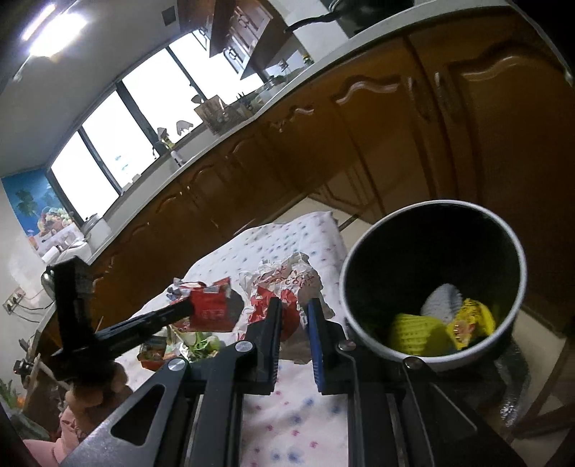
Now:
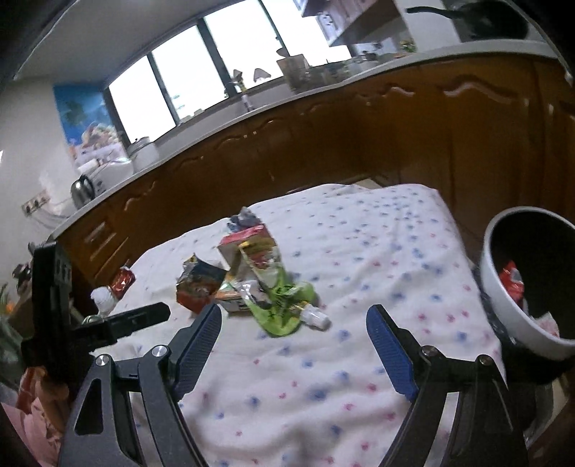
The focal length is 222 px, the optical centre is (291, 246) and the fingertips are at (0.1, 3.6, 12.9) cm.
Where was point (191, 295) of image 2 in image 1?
[149, 360]
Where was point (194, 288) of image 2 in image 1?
[149, 355]
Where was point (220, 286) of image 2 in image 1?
[165, 349]
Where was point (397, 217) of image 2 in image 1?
[285, 256]
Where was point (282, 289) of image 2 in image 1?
[200, 344]
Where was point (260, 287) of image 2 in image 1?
[185, 347]
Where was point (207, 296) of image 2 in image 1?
[161, 358]
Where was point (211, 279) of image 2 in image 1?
[159, 345]
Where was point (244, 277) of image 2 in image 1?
[176, 340]
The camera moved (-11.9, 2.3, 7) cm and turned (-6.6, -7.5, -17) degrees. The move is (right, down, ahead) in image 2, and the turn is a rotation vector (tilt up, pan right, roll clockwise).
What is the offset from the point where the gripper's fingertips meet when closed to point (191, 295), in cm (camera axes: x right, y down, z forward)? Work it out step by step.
In image 1: (149, 360)
Lens distortion: too large to triangulate
Depth by eye ≈ 27.9 cm
Right of the camera ≈ -13.9 cm
Down from the camera ≈ 6.6 cm
From the fingertips = (right, down, depth) − fingertips = (-13.9, 6.6, 27.9) − (0.1, 3.6, 12.9) = (-14.0, 3.0, 15.0) cm
Would closing now pinch that exact spot? no
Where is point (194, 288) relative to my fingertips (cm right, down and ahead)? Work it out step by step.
In image 1: (149, 355)
Lens distortion: too large to triangulate
Depth by eye ≈ 28.5 cm
Right of the camera ≈ -13.7 cm
Down from the camera ≈ 5.8 cm
From the fingertips = (right, down, depth) − fingertips = (-13.7, 5.8, 28.5) − (0.1, 3.6, 12.9) = (-13.8, 2.2, 15.6) cm
Would closing now pinch that exact spot? no
